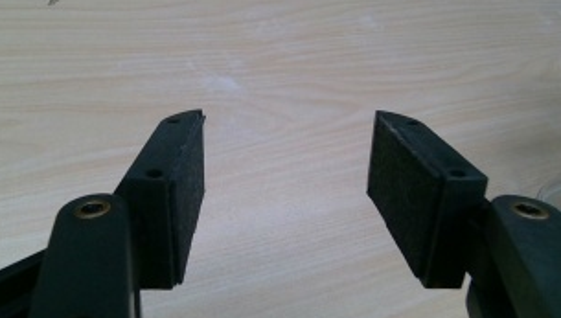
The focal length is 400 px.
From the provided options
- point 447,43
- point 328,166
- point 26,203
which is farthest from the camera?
point 447,43

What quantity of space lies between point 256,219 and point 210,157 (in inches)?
1.83

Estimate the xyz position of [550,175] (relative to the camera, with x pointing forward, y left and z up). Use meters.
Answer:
(0.287, -0.189, -0.011)

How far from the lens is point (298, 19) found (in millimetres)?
344

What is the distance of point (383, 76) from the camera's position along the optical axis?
317 millimetres

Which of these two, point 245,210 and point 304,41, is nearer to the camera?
point 245,210

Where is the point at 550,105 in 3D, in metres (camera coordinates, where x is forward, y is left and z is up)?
(0.345, -0.229, 0.046)

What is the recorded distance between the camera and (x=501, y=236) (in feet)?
0.233

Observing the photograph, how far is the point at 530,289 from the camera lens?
0.195 ft

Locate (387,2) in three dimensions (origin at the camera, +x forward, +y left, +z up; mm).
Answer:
(402, -107, 158)

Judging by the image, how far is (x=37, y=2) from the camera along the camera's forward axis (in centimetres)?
27.9

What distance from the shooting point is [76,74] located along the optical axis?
0.243 metres

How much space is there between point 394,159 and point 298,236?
0.117 meters

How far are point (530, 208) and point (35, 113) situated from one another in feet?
0.773

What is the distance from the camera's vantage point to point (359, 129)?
27.1 cm

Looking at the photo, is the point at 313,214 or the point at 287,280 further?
the point at 313,214

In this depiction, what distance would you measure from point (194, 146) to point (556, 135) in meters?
0.325

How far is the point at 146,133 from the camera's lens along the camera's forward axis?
227 mm

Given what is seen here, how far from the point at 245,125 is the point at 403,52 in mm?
177

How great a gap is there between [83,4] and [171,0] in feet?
0.221

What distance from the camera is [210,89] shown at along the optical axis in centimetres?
26.2

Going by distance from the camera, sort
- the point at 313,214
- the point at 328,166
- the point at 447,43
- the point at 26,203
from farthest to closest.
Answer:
the point at 447,43 > the point at 328,166 > the point at 313,214 > the point at 26,203

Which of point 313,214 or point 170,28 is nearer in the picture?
point 313,214
